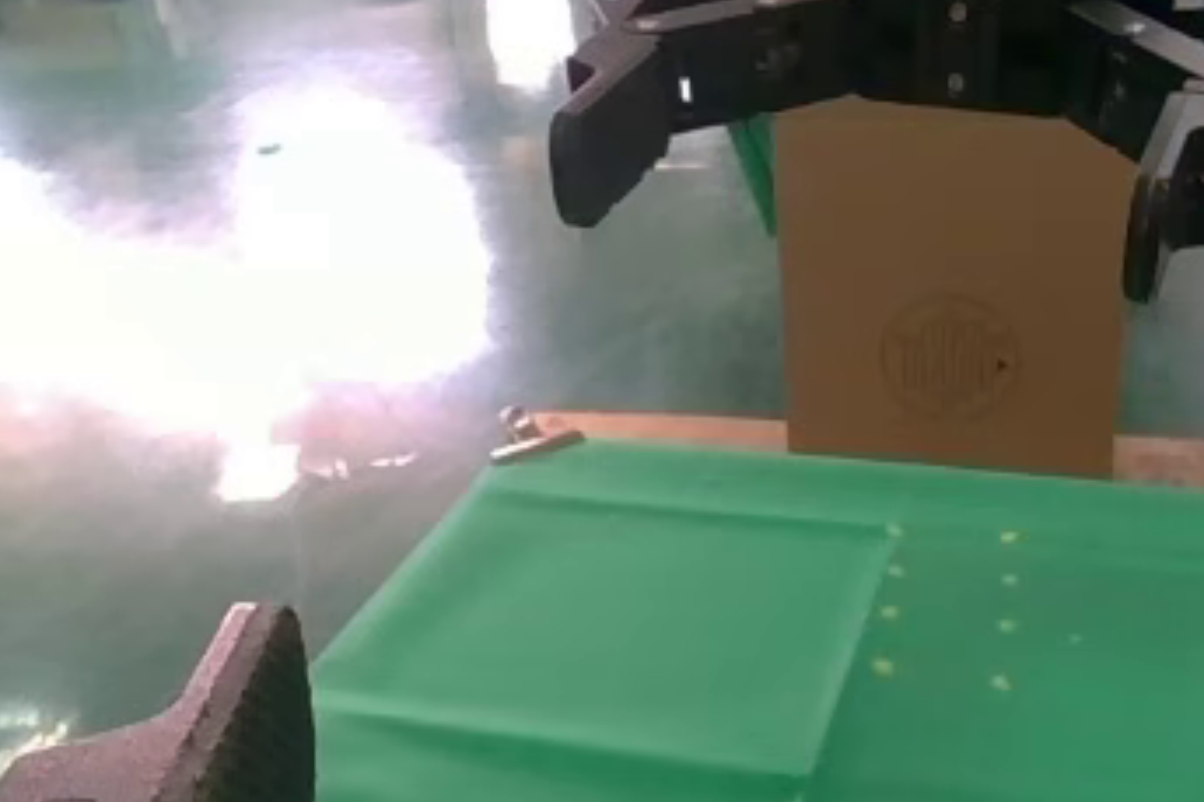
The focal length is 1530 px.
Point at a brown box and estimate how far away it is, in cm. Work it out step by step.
Pixel: (946, 208)
Endpoints: (783, 272), (1121, 300)
Size in pixels = √((1121 − 783)² + (300 − 272)²) = 339 px
Physical size ≈ 35.6 cm
Depth = focal length × physical size ÷ size in pixels = 1530 × 35.6 ÷ 339 = 160.7 cm
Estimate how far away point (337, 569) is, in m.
2.229
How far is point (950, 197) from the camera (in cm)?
155.6
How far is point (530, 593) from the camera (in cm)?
97.6
